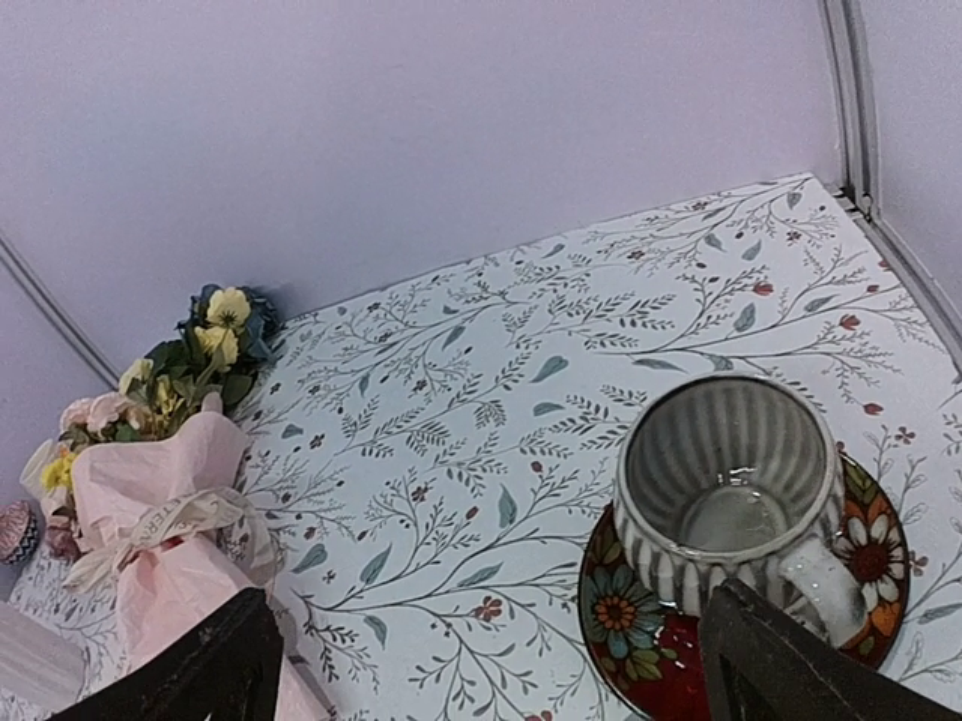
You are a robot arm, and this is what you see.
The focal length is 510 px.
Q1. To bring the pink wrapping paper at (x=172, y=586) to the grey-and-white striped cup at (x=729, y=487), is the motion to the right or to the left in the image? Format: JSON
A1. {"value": "right"}

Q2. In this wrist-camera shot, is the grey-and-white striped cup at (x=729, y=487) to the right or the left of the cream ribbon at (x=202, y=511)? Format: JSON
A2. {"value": "right"}

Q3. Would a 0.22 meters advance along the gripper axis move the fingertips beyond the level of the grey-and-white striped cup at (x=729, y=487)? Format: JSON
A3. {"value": true}

